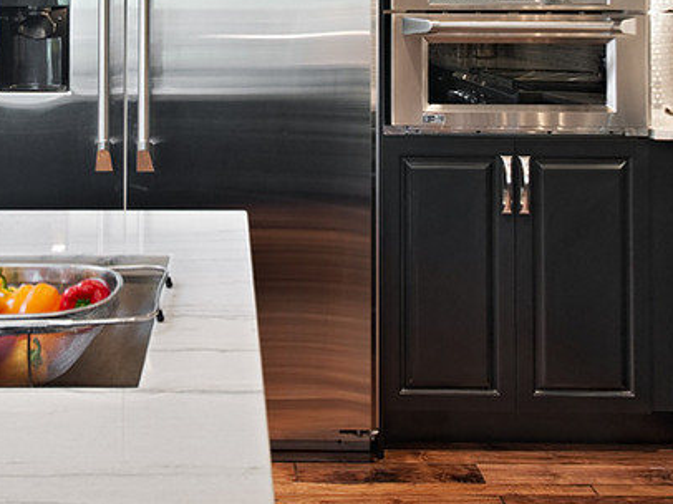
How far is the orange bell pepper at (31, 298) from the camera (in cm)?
127.9
